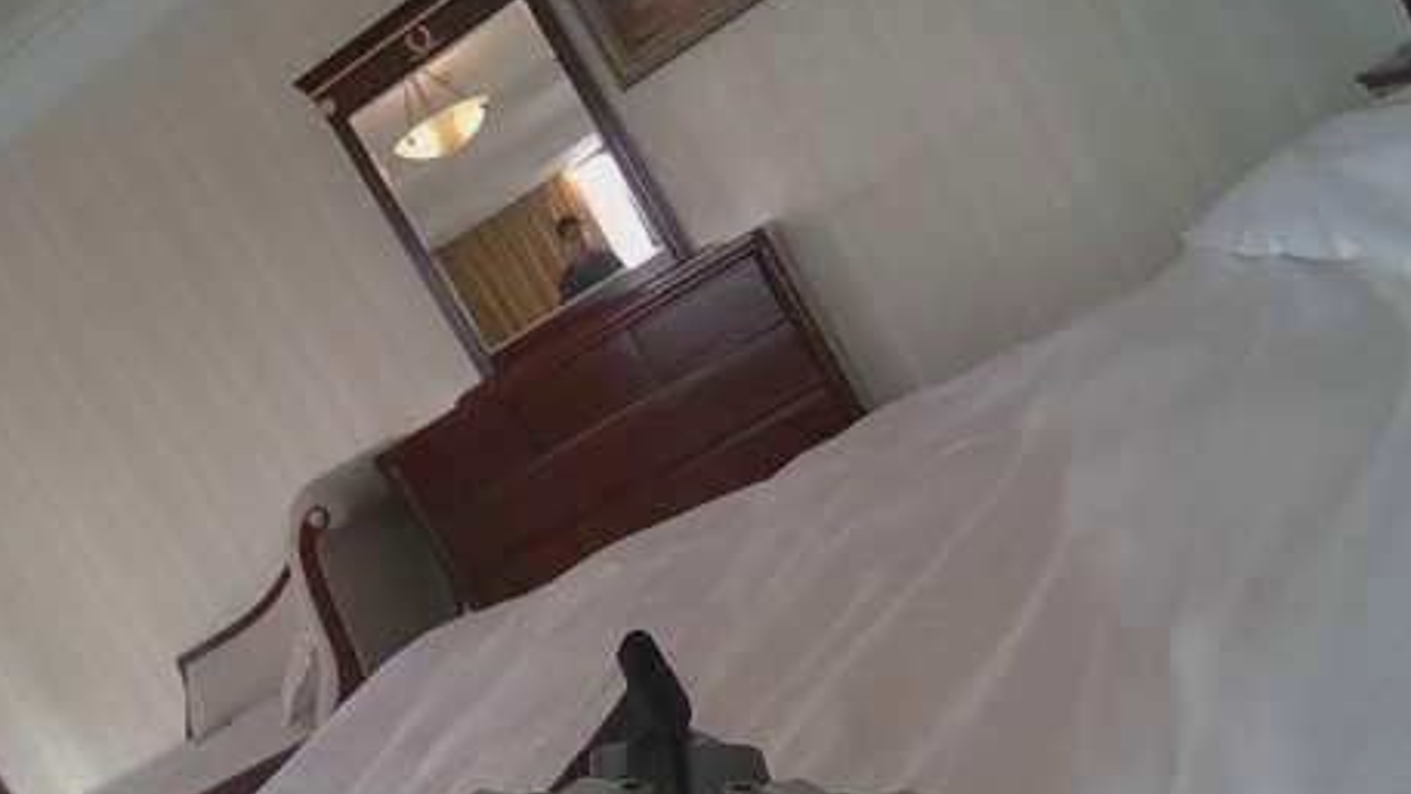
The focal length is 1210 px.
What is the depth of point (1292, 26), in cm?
295.8
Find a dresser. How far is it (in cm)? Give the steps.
Position in the image: (671, 393)
Edge pixels: (416, 515), (814, 324)
Apparent size = sqrt((814 - 416)^2 + (515 - 324)^2) = 441 px
Actual size ≈ 114.3 cm
Distance = focal length * actual size / apparent size = 1210 * 114.3 / 441 = 313.6 cm
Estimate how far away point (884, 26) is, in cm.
313.8
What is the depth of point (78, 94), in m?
3.582
